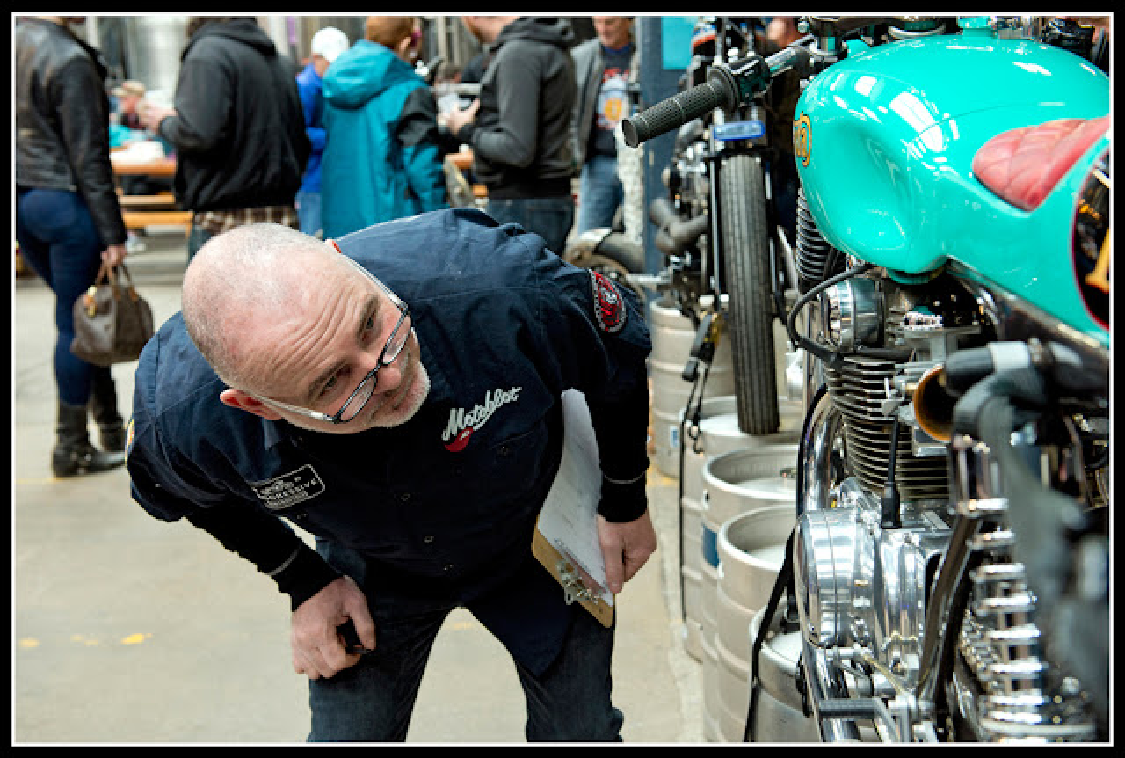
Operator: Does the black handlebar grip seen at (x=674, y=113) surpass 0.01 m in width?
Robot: Yes
